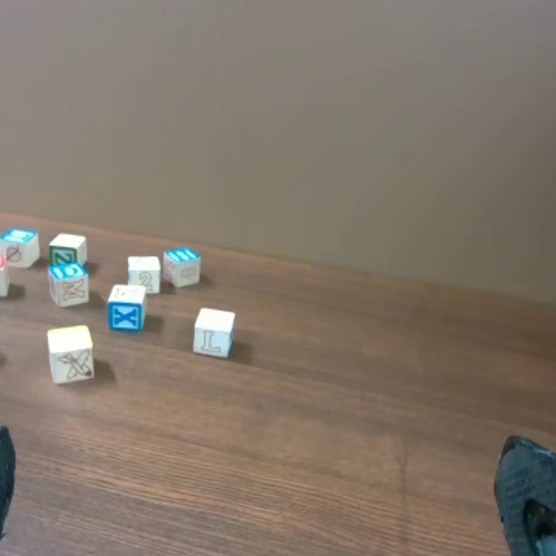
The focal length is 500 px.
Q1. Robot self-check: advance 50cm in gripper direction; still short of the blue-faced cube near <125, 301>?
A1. no

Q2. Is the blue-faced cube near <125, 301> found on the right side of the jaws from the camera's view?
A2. no

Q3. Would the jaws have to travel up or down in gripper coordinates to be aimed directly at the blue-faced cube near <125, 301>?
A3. down

